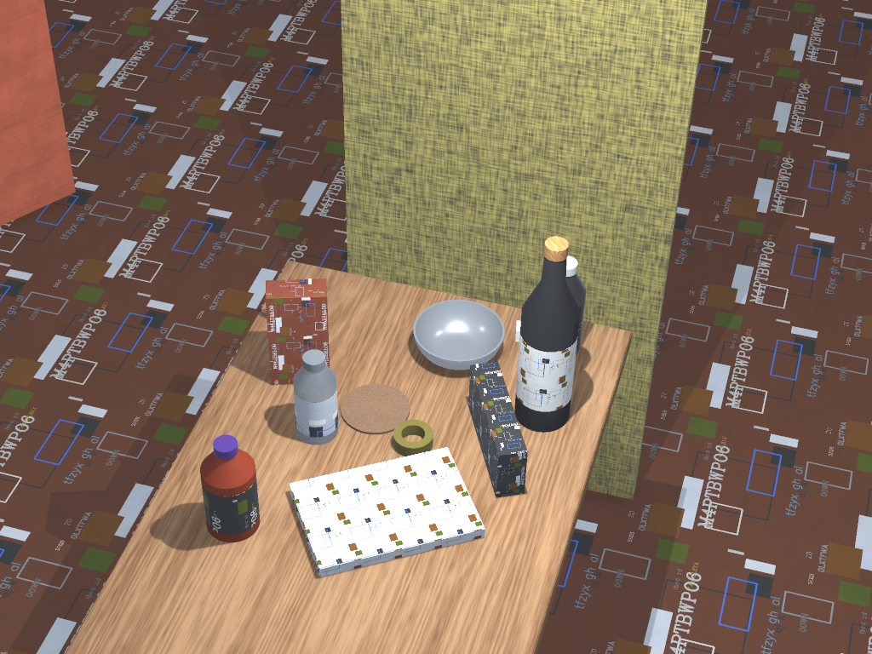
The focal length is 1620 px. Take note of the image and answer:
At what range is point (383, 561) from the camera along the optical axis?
203.8cm

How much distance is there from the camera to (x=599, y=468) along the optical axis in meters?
3.003

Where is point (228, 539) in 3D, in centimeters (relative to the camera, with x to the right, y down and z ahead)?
(-26.3, 26.9, 205.3)

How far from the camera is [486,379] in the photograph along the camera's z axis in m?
2.168

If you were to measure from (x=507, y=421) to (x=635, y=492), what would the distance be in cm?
99.5

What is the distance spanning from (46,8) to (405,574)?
2.711m

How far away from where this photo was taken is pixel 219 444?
1983 mm

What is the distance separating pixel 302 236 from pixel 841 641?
147.4cm

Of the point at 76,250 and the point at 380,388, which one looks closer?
the point at 380,388

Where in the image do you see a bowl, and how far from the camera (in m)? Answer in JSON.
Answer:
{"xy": [458, 334], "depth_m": 2.347}

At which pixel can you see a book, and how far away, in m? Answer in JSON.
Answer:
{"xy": [385, 511], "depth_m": 2.078}

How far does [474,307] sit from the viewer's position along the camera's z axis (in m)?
2.341

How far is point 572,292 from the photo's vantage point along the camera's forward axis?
7.358 feet

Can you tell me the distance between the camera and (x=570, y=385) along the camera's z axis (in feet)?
7.137

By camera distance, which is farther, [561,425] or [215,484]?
[561,425]

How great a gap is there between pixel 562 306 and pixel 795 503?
1.141m

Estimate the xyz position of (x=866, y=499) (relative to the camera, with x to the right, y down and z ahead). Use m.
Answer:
(0.808, 0.324, 3.044)

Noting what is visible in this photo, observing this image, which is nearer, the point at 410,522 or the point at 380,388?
the point at 410,522

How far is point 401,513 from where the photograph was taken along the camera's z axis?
207.7 centimetres
